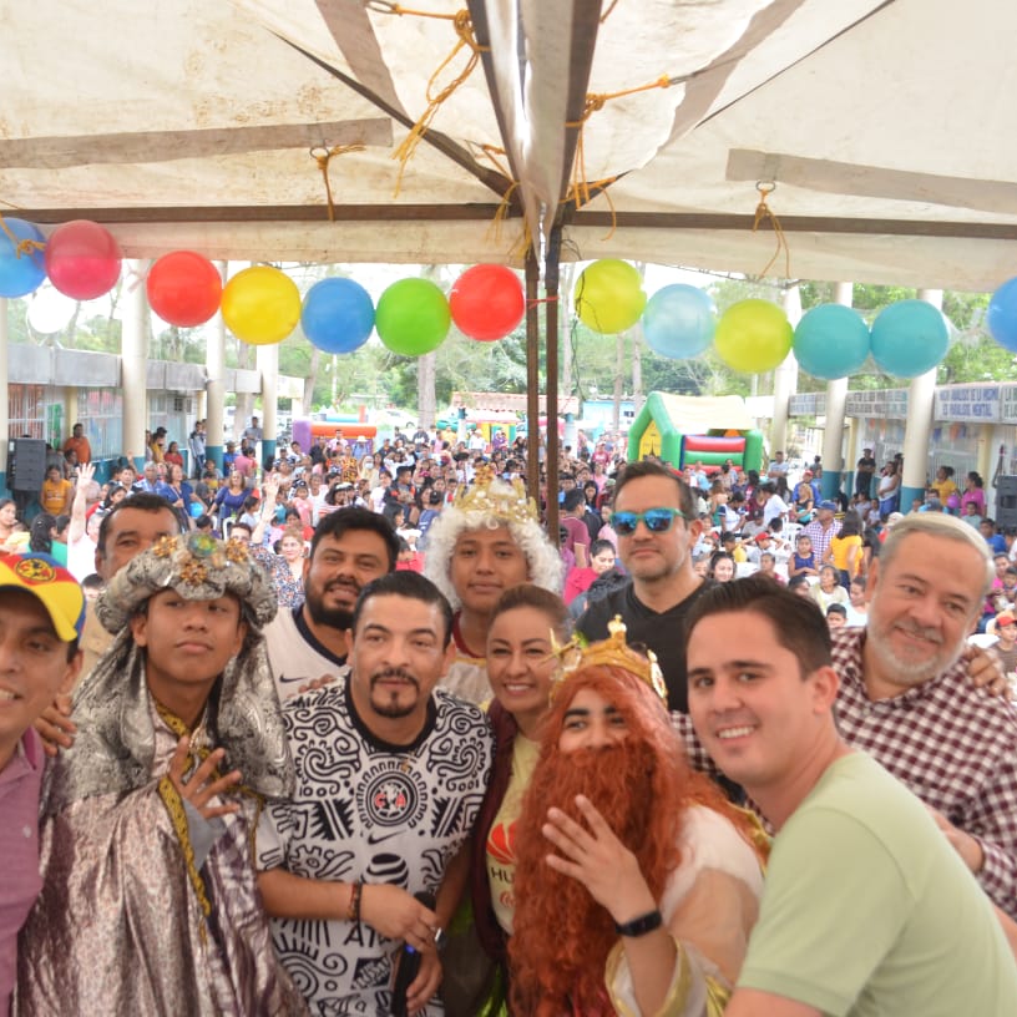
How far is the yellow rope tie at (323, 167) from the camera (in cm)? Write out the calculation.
Edge pixels: (335, 144), (335, 220)
Real size ≈ 26.3 cm
Size in the image = 220 − 144 = 76 px
Focal length ≈ 1010 px
Distance = focal length × real size ÷ size in the image = 1010 × 26.3 ÷ 76 = 349.5 cm
